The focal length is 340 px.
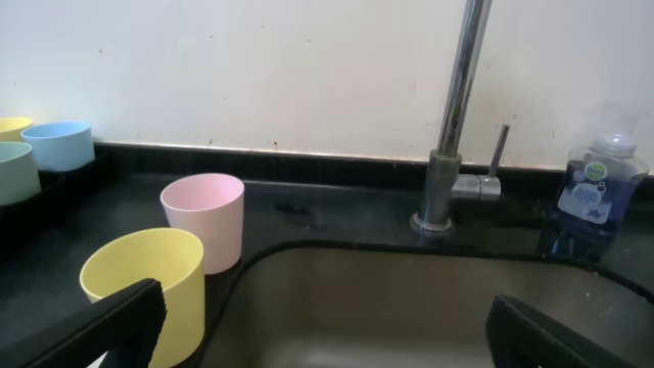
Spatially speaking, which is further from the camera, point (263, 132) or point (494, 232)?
point (263, 132)

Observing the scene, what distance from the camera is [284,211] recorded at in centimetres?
44.8

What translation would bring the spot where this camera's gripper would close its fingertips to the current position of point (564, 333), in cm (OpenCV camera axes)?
(5.4, -0.1, -2.2)

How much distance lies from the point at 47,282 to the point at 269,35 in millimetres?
371

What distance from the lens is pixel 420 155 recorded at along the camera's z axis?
50.2cm

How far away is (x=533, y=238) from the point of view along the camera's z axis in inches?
16.38

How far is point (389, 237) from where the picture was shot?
405 millimetres

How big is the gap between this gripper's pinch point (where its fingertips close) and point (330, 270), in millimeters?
318

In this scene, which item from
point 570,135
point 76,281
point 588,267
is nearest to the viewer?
point 76,281

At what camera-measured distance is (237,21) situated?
435 millimetres

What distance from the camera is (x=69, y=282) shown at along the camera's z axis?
322 millimetres

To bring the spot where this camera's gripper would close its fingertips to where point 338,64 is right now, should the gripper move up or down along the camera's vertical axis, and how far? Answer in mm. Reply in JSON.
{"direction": "up", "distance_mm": 200}

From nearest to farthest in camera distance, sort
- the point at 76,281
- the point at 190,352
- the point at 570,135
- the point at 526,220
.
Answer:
the point at 190,352 → the point at 76,281 → the point at 526,220 → the point at 570,135

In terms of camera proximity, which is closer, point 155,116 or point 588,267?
point 588,267

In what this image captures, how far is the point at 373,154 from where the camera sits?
0.505 m

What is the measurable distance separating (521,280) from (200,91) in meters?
0.489

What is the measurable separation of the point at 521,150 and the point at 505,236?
0.156 meters

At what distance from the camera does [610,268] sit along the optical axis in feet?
1.220

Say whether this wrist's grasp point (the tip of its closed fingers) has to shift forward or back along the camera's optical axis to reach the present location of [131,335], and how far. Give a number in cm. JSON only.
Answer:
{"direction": "back", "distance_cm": 1.8}

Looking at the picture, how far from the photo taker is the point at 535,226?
439 mm

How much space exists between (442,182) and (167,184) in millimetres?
391

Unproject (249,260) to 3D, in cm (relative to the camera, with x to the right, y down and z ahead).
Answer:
(-8.2, 7.9, 36.2)

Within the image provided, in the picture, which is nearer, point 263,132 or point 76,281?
point 76,281

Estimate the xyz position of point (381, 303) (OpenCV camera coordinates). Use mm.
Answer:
(72, 148, 427)

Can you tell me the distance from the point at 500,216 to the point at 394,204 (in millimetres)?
144

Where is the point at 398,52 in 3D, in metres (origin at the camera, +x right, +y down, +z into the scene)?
(0.096, -0.178, 0.442)

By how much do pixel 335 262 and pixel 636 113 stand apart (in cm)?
46.8
